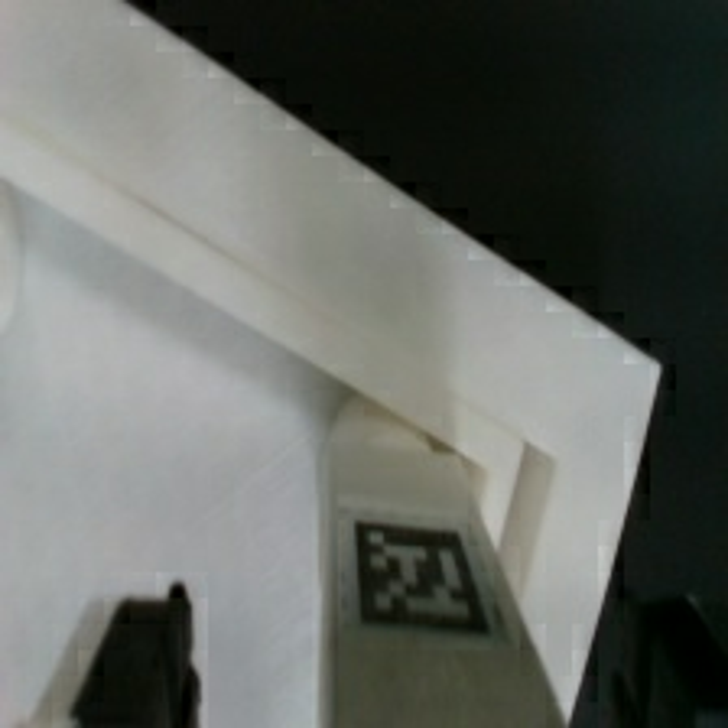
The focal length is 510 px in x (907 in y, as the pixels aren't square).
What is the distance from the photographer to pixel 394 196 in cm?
11.0

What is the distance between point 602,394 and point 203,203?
93 mm

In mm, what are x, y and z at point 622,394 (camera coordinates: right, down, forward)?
(59, 5, 121)

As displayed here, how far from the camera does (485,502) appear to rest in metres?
0.120

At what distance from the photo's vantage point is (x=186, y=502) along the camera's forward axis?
0.465 ft

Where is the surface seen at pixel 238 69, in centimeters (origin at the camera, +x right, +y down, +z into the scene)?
(-3.3, -4.1, 13.0)

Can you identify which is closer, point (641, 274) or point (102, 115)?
point (102, 115)

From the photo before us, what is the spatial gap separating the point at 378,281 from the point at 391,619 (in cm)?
5.5

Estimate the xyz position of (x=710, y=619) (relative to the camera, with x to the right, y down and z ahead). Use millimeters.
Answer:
(52, 22, 79)

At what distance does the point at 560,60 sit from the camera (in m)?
0.137

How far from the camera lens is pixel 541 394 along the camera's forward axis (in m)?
0.119

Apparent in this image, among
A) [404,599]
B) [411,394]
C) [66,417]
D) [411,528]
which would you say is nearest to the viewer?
[404,599]

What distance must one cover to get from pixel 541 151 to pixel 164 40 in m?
0.095

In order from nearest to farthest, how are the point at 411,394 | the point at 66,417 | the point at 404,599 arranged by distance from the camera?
the point at 404,599 < the point at 411,394 < the point at 66,417

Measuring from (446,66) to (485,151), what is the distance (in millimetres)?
16

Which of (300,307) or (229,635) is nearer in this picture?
(300,307)

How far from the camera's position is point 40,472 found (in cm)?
13.7

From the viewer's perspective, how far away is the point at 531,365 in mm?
118

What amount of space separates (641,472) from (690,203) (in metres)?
0.046

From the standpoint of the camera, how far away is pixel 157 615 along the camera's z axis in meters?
0.078

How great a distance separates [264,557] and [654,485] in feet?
0.383

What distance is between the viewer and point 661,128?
14.2 centimetres
